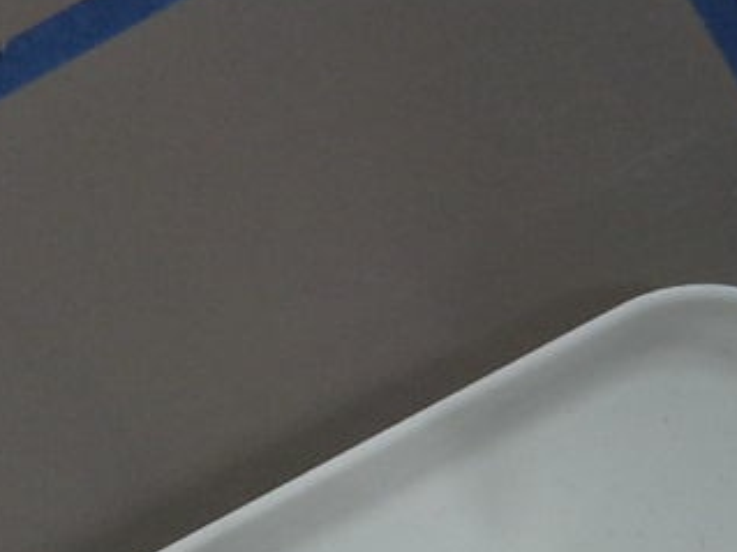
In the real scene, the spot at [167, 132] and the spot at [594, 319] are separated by 0.093 m, point to point.
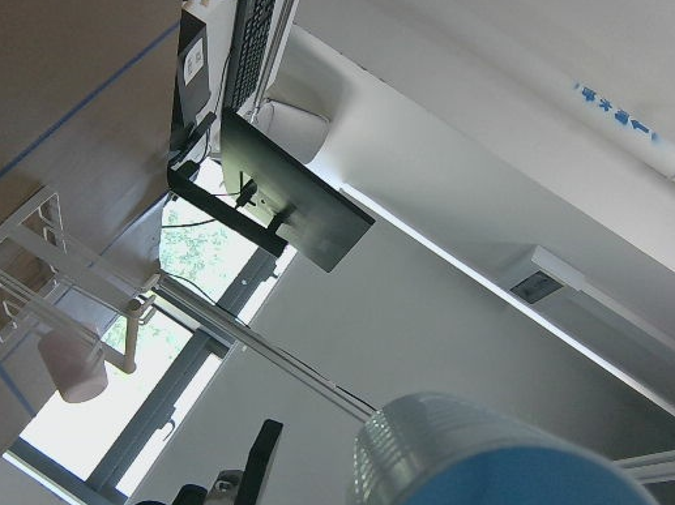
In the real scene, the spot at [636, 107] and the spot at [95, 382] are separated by 2.504 m, point to point.
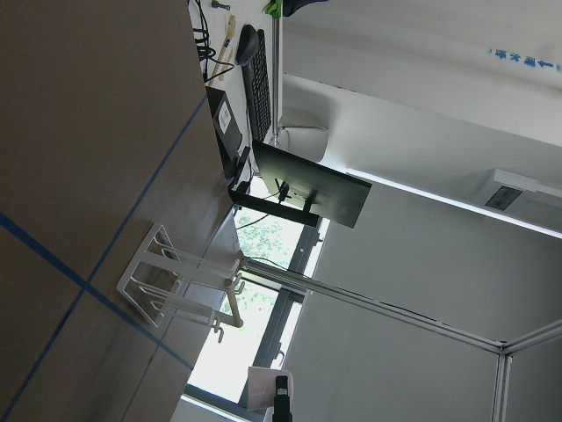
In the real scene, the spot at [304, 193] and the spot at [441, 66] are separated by 1.591 m, point to point.
